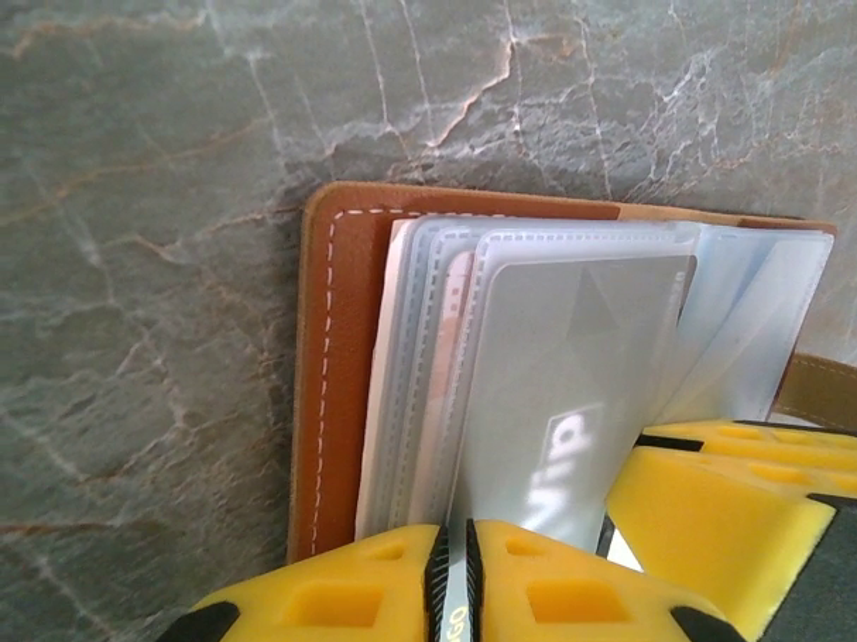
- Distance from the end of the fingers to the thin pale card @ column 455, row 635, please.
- About 0.026 m straight-line.
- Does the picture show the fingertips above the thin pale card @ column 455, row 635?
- Yes.
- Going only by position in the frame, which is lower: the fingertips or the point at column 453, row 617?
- In the frame, the point at column 453, row 617 appears lower than the fingertips.
